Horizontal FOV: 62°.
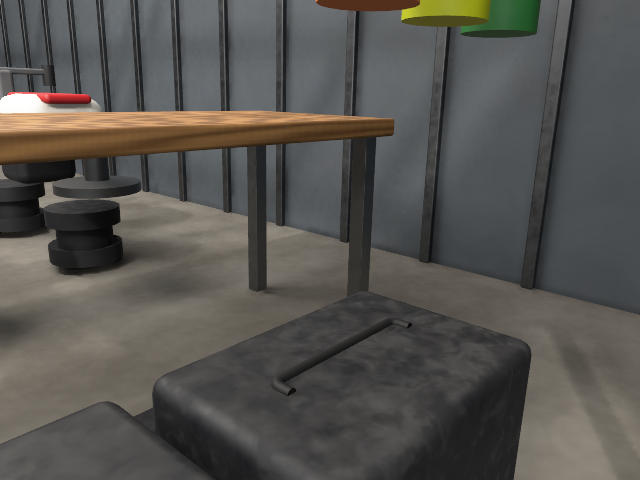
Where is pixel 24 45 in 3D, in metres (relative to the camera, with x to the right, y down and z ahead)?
(-3.129, -2.060, 5.607)

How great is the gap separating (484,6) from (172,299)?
1.850m

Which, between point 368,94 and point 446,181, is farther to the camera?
point 368,94

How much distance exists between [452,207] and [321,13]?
4.402 ft

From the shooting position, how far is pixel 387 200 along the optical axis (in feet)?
9.664

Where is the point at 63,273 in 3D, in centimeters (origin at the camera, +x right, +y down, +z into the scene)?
(-122.3, 16.0, 252.5)

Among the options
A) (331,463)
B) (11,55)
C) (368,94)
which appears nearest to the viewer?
(331,463)

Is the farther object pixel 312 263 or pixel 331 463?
pixel 312 263

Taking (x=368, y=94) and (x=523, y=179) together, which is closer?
(x=523, y=179)

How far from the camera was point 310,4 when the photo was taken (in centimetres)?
304.7

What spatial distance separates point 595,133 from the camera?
2193 mm

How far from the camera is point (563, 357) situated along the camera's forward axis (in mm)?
1828

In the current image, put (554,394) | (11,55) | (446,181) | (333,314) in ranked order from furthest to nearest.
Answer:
1. (11,55)
2. (446,181)
3. (554,394)
4. (333,314)

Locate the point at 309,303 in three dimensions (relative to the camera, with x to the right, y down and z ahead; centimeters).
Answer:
(-4.4, 26.9, 224.1)

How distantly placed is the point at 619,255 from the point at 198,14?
3.064 meters

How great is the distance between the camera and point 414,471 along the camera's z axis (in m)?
0.503

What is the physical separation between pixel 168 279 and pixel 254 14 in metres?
1.860

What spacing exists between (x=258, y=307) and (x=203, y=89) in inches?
87.38

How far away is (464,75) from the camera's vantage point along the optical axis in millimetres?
2519

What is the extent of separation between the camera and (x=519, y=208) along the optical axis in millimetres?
2462

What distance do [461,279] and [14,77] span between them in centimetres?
578.9

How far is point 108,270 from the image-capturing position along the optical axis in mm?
2583

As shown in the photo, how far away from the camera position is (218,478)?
0.544 meters
